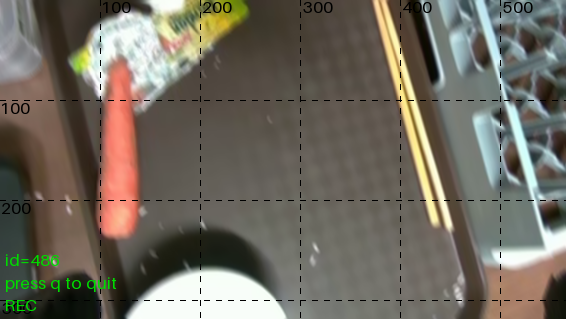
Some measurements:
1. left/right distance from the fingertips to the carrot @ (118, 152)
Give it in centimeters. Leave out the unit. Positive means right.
-15.0
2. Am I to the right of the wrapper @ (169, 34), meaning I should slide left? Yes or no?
yes
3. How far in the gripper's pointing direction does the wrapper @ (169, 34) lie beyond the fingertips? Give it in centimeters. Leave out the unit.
29.6
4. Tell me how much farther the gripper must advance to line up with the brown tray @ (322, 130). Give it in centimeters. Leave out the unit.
29.5
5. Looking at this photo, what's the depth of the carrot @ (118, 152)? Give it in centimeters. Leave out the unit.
34.3
